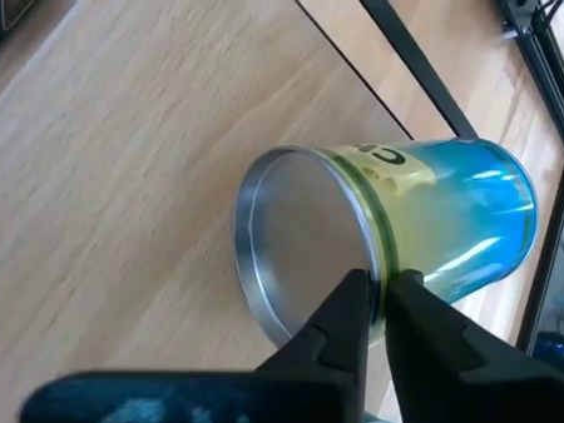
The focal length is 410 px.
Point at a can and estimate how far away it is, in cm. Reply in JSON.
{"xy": [386, 208], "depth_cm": 11.5}
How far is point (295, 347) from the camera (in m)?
0.065
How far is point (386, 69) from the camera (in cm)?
41.3
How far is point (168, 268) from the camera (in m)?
0.129
